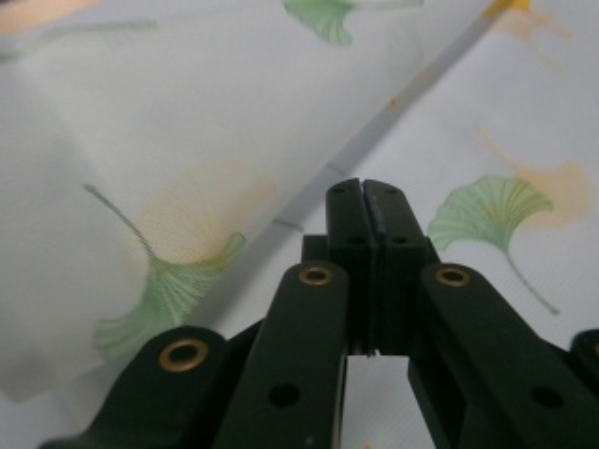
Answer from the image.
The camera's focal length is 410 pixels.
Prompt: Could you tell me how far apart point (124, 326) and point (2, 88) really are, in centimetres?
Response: 14.3 centimetres

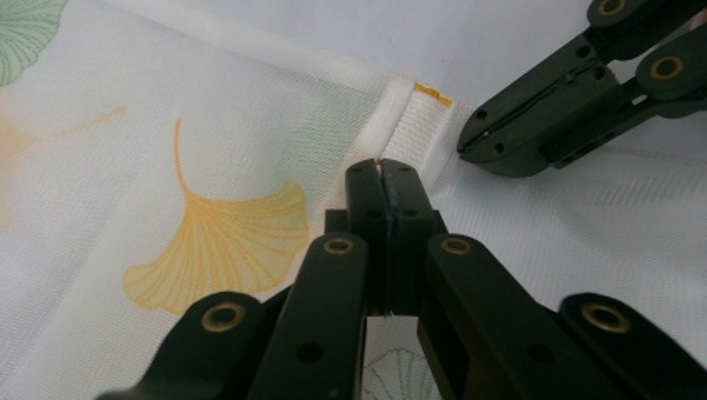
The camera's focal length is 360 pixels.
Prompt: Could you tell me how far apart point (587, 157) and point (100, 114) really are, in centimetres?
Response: 15.8 centimetres

